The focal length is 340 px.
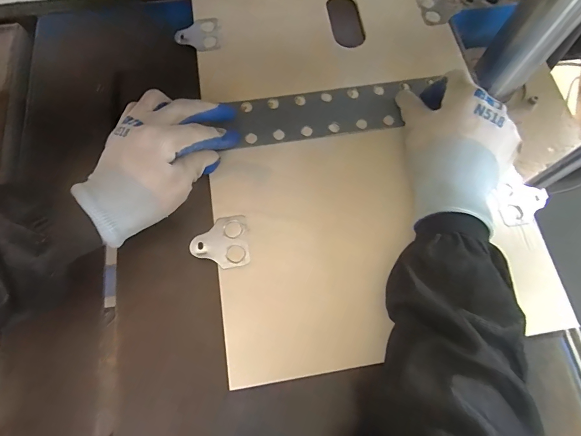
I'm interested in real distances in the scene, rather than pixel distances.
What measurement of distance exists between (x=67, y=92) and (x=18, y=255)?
0.233 meters

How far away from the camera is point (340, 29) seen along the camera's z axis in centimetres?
42.1

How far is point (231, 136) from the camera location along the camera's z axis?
0.341m

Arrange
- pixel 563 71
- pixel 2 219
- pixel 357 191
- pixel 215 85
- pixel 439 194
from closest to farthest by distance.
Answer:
pixel 2 219
pixel 439 194
pixel 357 191
pixel 215 85
pixel 563 71

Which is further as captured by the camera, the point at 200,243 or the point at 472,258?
the point at 200,243

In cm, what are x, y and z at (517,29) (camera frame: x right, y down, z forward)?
(27.4, -22.8, 41.6)

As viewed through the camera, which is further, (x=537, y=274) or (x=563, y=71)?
(x=563, y=71)

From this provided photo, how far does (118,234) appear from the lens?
0.288 metres

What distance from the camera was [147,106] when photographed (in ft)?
1.043

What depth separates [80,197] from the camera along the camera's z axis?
283 mm

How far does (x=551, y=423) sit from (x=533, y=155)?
0.383m

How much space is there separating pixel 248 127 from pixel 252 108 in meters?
0.026

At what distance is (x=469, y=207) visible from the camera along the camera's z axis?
0.280 m

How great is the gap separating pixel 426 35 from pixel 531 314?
12.98 inches

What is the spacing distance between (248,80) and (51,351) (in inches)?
12.90

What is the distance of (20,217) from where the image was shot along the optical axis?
0.788ft

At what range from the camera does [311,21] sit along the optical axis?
1.405 feet

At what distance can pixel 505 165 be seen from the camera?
31.3 centimetres

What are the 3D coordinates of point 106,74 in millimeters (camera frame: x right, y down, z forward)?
(-210, -164, 393)

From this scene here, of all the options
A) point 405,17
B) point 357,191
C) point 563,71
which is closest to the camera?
point 357,191

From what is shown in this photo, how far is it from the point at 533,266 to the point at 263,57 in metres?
0.362

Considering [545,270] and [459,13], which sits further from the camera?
[459,13]

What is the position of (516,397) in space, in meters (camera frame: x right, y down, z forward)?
(0.148, 0.117, 0.225)
